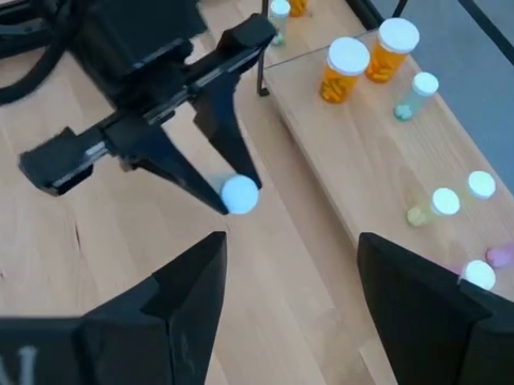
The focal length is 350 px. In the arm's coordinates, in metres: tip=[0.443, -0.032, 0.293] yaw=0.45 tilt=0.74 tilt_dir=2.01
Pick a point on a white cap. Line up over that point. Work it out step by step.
White cap: pixel (398, 32)
Going straight down, the gripper lands at: (264, 304)
Error right in the picture ≈ 0.148 m
Error up in the picture ≈ 0.284 m
Picture right, in the arm's axes = (cos(yaw), sin(yaw)) = (cos(0.45), sin(0.45)) = (0.900, 0.435)
Picture up, in the arm's axes = (-sin(yaw), cos(yaw)) = (-0.435, 0.900)
Move = error right * picture right + error up * picture up = 0.148 * (0.900, 0.435) + 0.284 * (-0.435, 0.900) = (0.010, 0.320) m
New position = tip + move = (0.443, -0.032) + (0.010, 0.320) = (0.453, 0.288) m
Distance to move = sqrt(0.010^2 + 0.320^2) = 0.320 m
Lined up to begin with (within 0.02 m)? 0.320 >= 0.02, so no
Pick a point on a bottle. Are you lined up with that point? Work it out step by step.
Bottle: pixel (424, 85)
Going straight down, the gripper lands at: (264, 304)
Error right in the picture ≈ 0.169 m
Error up in the picture ≈ 0.218 m
Picture right, in the arm's axes = (cos(yaw), sin(yaw)) = (cos(0.45), sin(0.45)) = (0.900, 0.435)
Picture up, in the arm's axes = (-sin(yaw), cos(yaw)) = (-0.435, 0.900)
Move = error right * picture right + error up * picture up = 0.169 * (0.900, 0.435) + 0.218 * (-0.435, 0.900) = (0.057, 0.270) m
New position = tip + move = (0.443, -0.032) + (0.057, 0.270) = (0.500, 0.238) m
Distance to move = sqrt(0.057^2 + 0.270^2) = 0.276 m
Lined up (within 0.02 m)? 0.276 >= 0.02, so no
